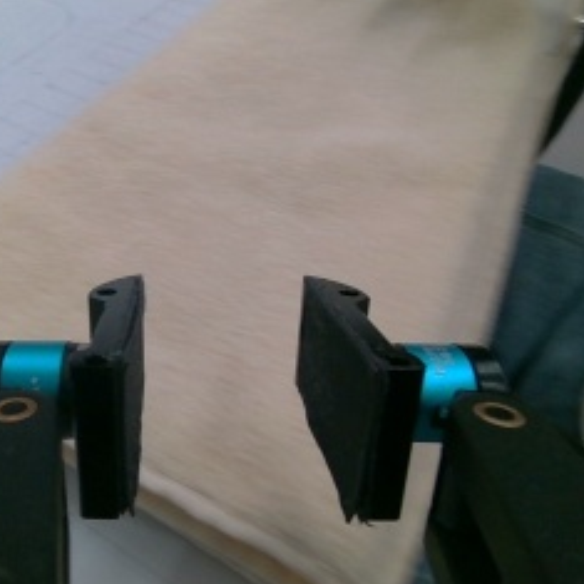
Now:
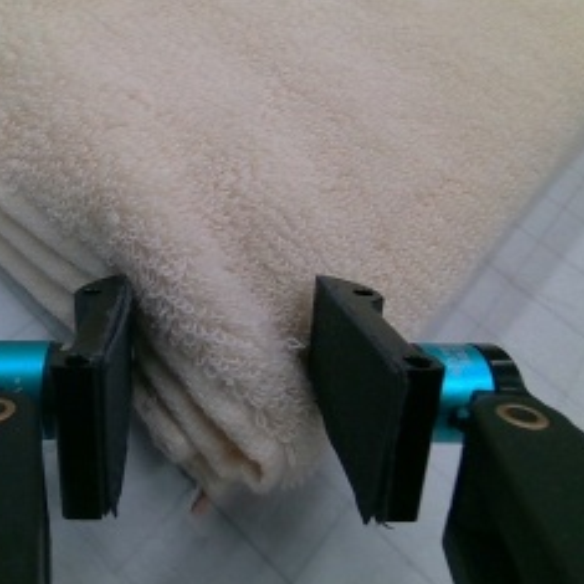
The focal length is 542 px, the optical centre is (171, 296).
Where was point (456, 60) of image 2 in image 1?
[135, 110]
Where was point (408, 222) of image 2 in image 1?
[90, 211]
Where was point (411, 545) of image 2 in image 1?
hidden
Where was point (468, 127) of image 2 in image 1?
[137, 149]
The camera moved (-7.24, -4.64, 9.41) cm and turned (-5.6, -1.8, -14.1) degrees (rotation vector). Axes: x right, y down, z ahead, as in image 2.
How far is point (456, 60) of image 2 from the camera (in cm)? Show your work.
In image 1: (135, 110)
Lens distortion: small
Corrected for the turn = (135, 110) rotated by (5.6, 1.8, 14.1) degrees = (206, 48)
Disparity in x = 206 - 456 = -250 px
Pixels from centre = 206 - 171 = 35 px
Depth = (focal length * move right - pixels from centre * move ahead) / disparity = (542 * (-7.24) - 35 * 9.41) / (-250) = (-3924.08 - 329.35) / (-250) = -4253.43 / (-250) = 17.0 cm
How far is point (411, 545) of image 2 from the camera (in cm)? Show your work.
In image 1: hidden, so can't triangulate
Depth by eye ≈ 10.4 cm
